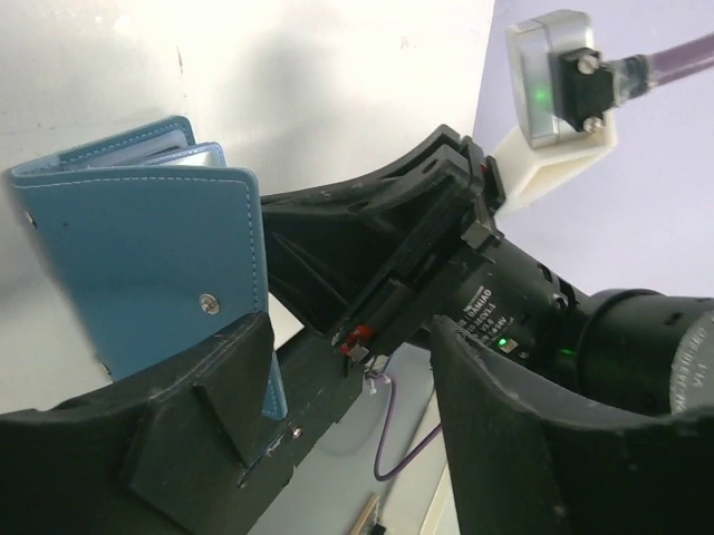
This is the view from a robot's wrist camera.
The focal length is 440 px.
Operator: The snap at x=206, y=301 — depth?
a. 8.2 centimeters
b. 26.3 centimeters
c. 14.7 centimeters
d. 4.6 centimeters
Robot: c
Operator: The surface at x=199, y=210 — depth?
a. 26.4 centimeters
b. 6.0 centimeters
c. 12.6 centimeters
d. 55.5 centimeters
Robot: c
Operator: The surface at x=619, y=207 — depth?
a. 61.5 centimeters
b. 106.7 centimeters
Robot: a
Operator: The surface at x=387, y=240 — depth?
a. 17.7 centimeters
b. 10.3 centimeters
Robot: a
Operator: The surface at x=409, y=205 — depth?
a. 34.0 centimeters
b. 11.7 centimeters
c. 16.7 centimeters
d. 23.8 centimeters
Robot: c
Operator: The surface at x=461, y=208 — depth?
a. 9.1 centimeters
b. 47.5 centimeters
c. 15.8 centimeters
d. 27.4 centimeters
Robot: c
